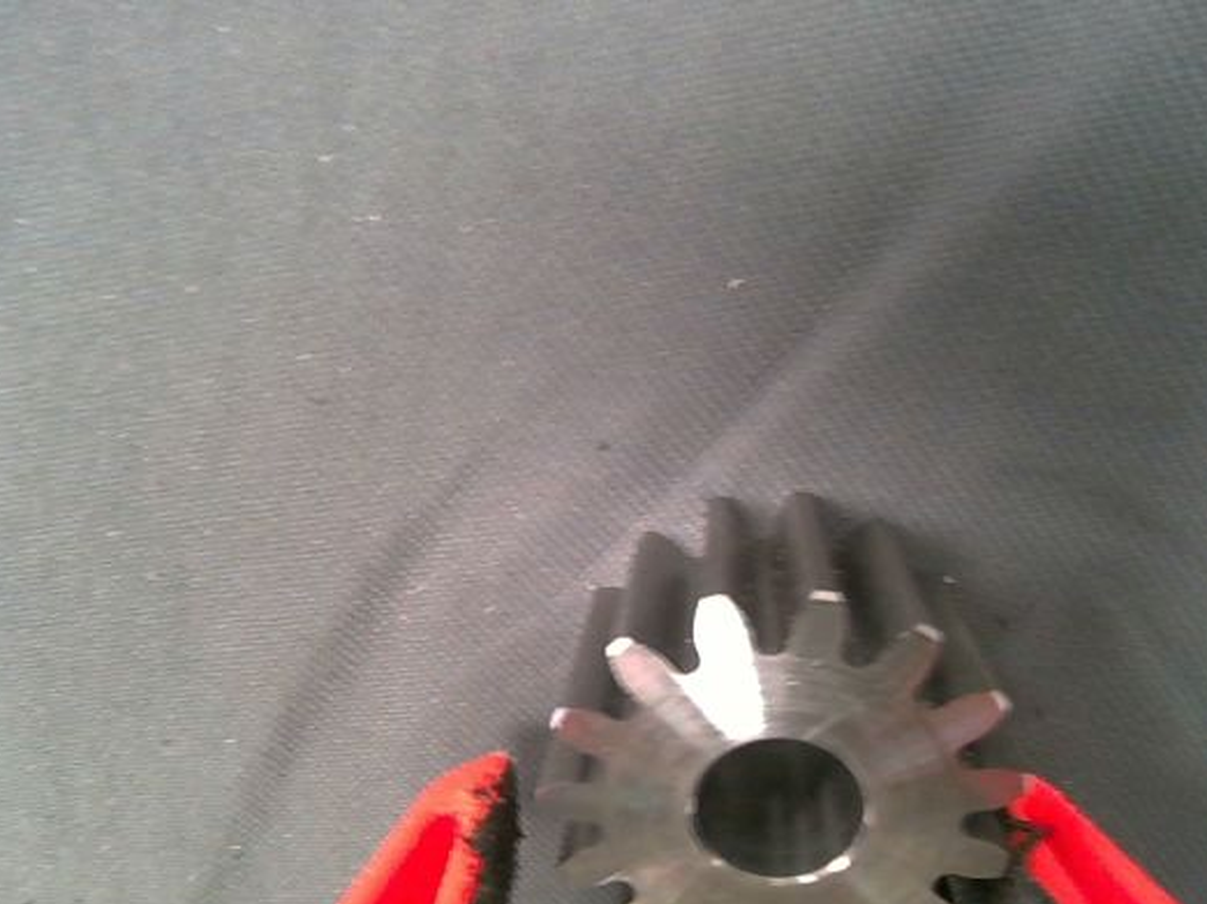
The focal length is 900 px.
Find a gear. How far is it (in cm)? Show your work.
Pixel: (810, 796)
Edges: (542, 801), (1020, 779)
Apparent size = √((1020 - 542)² + (801 - 779)²) = 479 px
Physical size ≈ 4.2 cm
Depth = focal length × physical size / apparent size = 900 × 4.2 / 479 = 7.9 cm
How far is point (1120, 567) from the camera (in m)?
0.09
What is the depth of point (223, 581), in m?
0.10
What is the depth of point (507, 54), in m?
0.08
